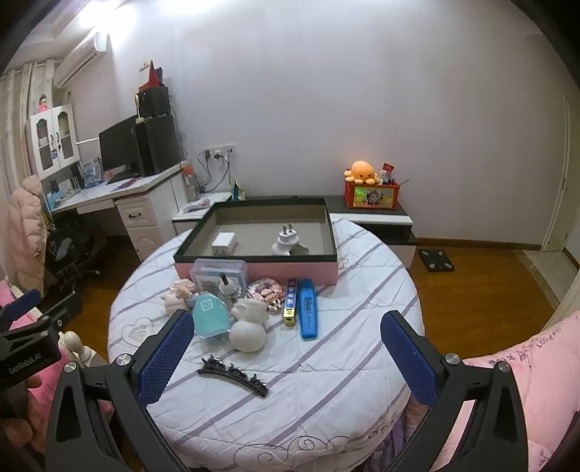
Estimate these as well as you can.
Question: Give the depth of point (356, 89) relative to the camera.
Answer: Roughly 1057 mm from the viewpoint.

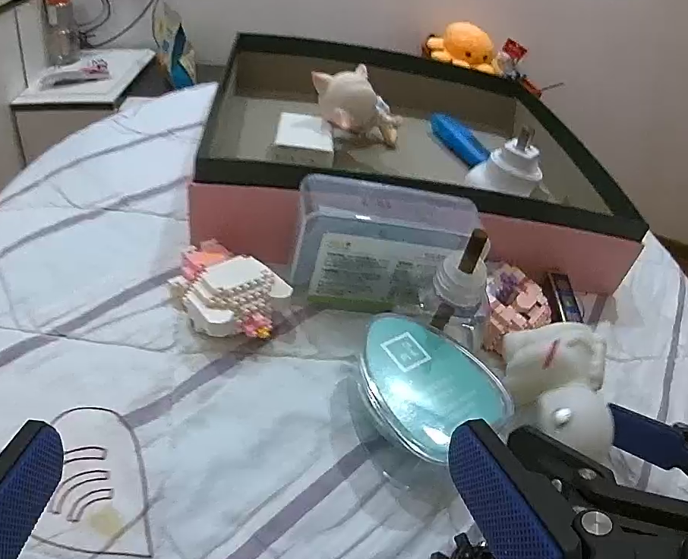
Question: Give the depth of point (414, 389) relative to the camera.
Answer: Roughly 168 mm from the viewpoint.

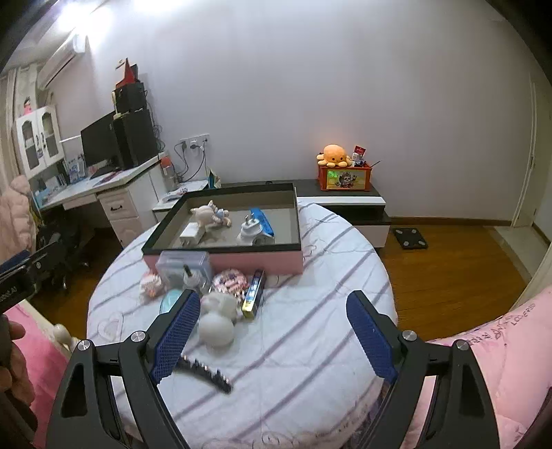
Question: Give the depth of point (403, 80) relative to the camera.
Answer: Roughly 930 mm from the viewpoint.

